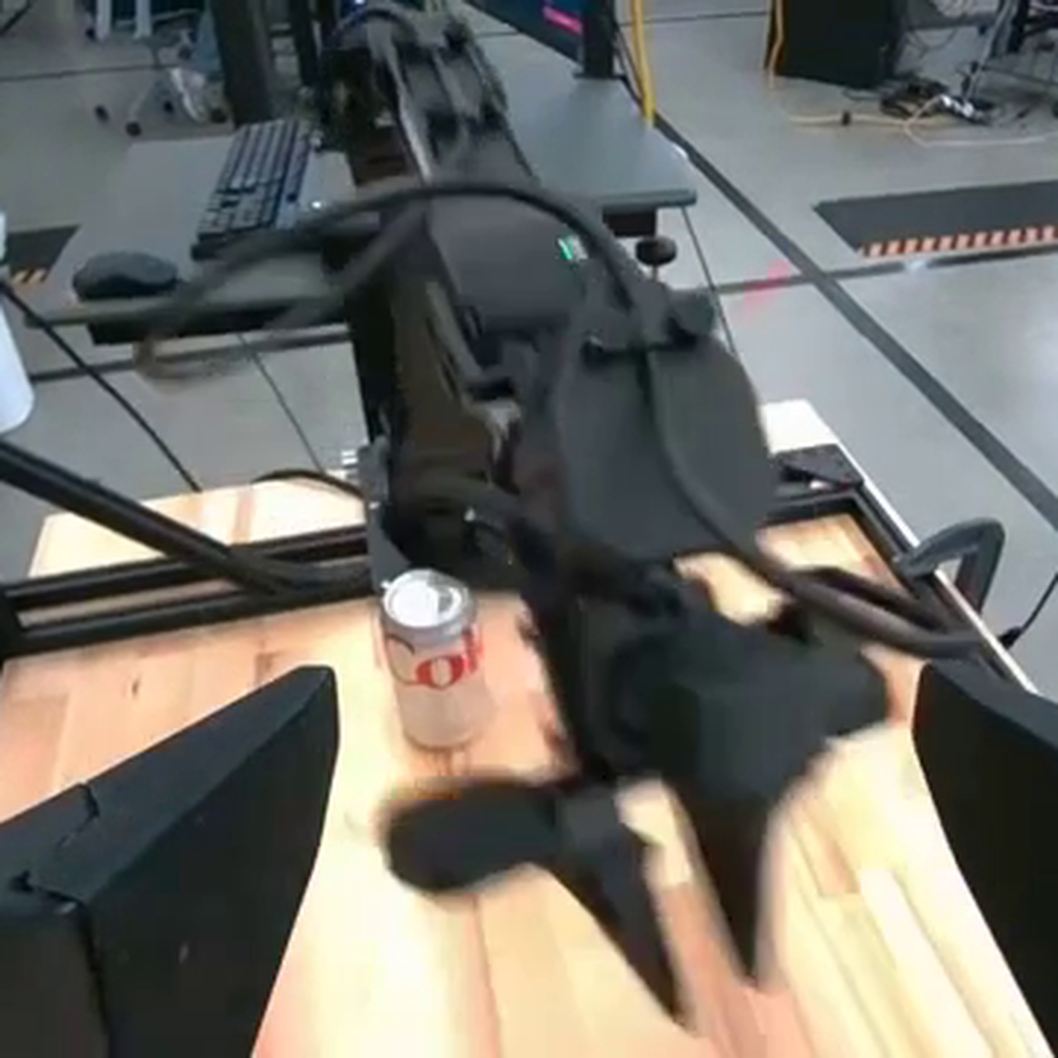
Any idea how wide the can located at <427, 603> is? about 59 mm
